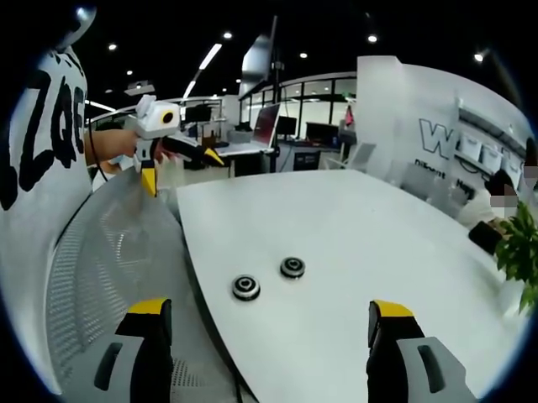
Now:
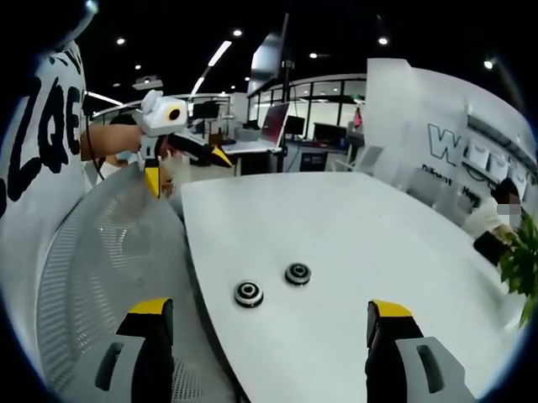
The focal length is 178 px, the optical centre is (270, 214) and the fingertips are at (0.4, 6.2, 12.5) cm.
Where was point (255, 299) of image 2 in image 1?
[252, 292]
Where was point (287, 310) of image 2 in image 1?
[283, 303]
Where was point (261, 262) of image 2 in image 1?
[257, 258]
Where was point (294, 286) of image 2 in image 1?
[290, 279]
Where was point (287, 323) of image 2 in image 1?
[284, 315]
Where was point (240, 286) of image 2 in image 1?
[238, 280]
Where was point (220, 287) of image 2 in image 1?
[219, 282]
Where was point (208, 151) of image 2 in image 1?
[201, 151]
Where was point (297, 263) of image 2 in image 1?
[291, 257]
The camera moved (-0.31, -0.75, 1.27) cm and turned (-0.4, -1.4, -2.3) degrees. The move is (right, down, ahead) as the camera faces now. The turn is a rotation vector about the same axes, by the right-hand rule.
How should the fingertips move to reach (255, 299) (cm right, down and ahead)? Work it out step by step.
Same point in image 1: (252, 292)
Lens distortion: small
Without the rotation = (252, 292) rotated by (0.4, 1.4, 2.3) degrees = (253, 290)
Shift in y = 290 - 299 = -9 px, too small to triangulate
Depth ~ 22.7 cm
Right of the camera ~ -2.1 cm
Down from the camera ~ 11.8 cm
Offset = (right, down, depth) - fingertips = (-2.1, 11.8, 22.7) - (0.4, 6.2, 12.5) = (-2.5, 5.6, 10.2) cm
Between the fingers? no
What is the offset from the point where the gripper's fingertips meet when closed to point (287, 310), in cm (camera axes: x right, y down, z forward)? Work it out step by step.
Same point in image 1: (283, 303)
Lens distortion: too large to triangulate
Depth ~ 23.3 cm
Right of the camera ~ 2.4 cm
Down from the camera ~ 14.1 cm
Offset = (right, down, depth) - fingertips = (2.4, 14.1, 23.3) - (0.4, 6.2, 12.5) = (2.0, 7.9, 10.8) cm
Between the fingers? no
